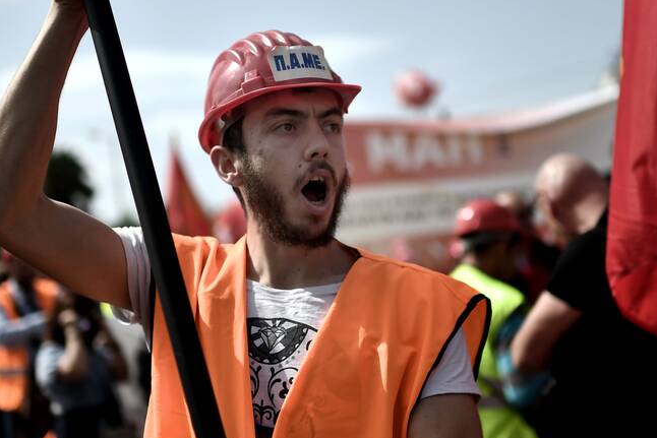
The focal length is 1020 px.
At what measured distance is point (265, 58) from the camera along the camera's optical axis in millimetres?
2381

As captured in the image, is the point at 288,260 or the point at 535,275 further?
the point at 535,275

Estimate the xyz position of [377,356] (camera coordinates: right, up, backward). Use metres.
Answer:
(0.10, -0.29, -2.14)

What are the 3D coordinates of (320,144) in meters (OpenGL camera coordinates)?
(-0.02, 0.17, -2.34)

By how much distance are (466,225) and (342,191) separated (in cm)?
298

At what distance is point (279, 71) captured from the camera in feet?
7.73

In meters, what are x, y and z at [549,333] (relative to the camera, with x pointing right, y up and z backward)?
(0.89, -0.46, -4.11)

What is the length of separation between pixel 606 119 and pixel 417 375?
12.0 meters

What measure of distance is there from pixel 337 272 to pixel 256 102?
1.46 ft

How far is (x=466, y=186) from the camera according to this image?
14.8 m

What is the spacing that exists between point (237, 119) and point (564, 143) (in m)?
12.1

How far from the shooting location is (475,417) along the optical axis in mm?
2129

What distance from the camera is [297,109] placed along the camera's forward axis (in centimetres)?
238

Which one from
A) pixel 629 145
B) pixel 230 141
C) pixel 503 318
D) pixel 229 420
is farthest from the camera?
pixel 503 318

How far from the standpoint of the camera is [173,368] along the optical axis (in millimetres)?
2181

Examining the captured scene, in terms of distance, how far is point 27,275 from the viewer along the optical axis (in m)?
8.44

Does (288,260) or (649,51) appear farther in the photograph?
(649,51)

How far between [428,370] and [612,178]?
46.3 inches

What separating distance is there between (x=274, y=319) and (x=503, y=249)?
10.5 ft

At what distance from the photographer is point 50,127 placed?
208cm

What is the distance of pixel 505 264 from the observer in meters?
5.32

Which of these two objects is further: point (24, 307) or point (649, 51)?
point (24, 307)

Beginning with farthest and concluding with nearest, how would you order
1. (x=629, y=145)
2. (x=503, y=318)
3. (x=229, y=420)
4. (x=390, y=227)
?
(x=390, y=227), (x=503, y=318), (x=629, y=145), (x=229, y=420)
